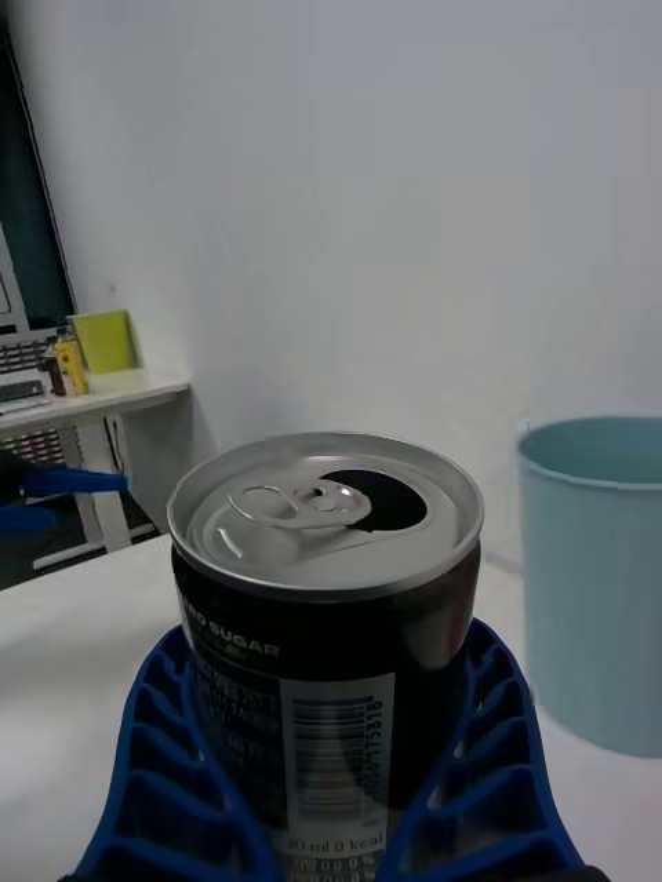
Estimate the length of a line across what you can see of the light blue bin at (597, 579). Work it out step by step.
Actual size ≈ 26.3 cm
Edges: (589, 418), (589, 742)
Size in the image = 742 − 418 = 324 px
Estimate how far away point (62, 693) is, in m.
0.55
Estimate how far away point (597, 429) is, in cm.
47.6
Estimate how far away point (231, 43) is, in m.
0.94
